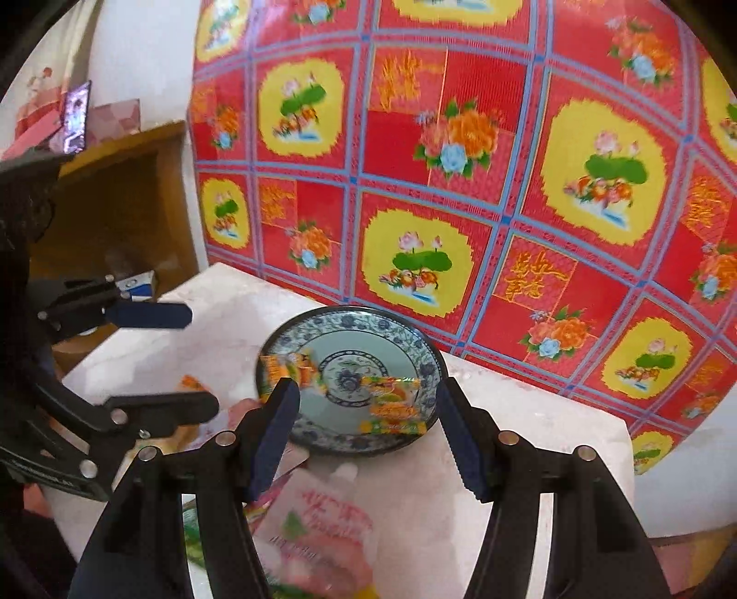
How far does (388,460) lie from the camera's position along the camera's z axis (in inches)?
7.85

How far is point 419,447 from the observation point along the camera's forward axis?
210mm

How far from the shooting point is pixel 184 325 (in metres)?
0.153

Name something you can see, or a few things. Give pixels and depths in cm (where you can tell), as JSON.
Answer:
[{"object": "blue-patterned plate", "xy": [428, 363], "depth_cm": 26.9}, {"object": "wooden shelf", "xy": [115, 198]}, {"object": "white-pink pouch", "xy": [318, 534], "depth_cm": 11.2}]

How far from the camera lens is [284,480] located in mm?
145

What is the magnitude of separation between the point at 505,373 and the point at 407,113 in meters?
0.284

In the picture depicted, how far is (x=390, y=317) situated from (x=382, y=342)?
3.2 centimetres

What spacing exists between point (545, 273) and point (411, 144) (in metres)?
0.162

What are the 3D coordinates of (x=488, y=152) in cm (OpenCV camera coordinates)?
(9.5, -12.4, 18.6)

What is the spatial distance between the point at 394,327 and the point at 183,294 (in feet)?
0.943

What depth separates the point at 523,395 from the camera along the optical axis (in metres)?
0.253

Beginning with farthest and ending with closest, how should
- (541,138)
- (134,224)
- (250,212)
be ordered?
(134,224), (250,212), (541,138)

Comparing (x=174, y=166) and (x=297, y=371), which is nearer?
(x=297, y=371)

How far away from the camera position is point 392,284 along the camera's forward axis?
0.302m

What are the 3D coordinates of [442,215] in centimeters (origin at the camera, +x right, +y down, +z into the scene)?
(6.5, -8.2, 23.6)

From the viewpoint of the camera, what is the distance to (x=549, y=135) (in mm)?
153

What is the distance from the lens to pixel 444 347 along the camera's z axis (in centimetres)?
31.4

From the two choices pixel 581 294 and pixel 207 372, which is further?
pixel 207 372
